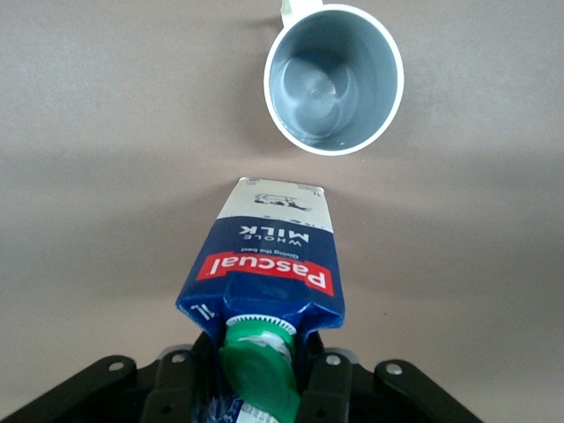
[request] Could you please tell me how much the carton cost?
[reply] I'm sorry, but the photo doesn't show what the carton cost.
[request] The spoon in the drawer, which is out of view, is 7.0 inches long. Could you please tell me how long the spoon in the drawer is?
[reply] The spoon in the drawer is 7.0 inches long.
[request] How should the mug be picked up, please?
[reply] Gently, by its handle, please.
[request] What is the depth value of the milk at pixel <264, 264>?
[reply] 14.0 cm.
[request] Estimate how far from the lens the point at <9, 171> is.
[reply] 30.2 cm.
[request] Which is farther away in this picture, the point at <537, 152> or the point at <369, 139>?
[reply] The point at <537, 152>.
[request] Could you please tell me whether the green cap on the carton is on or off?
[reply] The green cap is on the carton.
